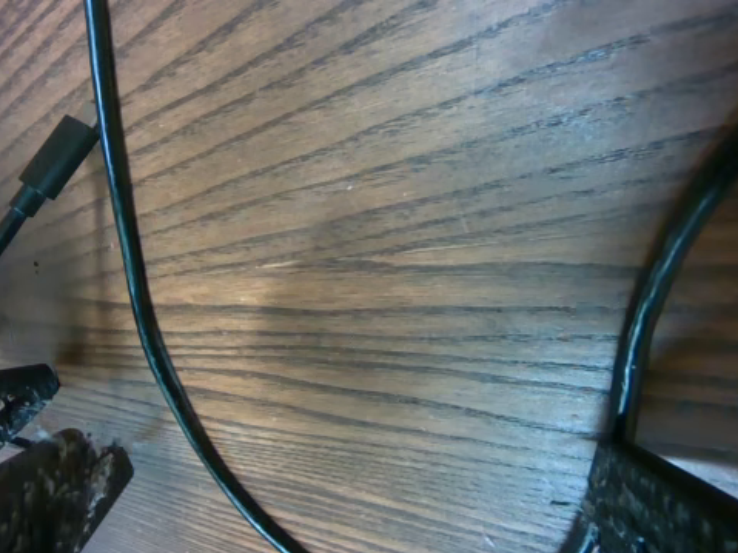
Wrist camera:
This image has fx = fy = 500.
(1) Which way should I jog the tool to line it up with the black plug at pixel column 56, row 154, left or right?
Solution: left
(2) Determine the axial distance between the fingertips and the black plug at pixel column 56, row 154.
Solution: 6.3 centimetres
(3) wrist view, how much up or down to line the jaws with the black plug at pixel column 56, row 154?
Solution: up 4.5 centimetres
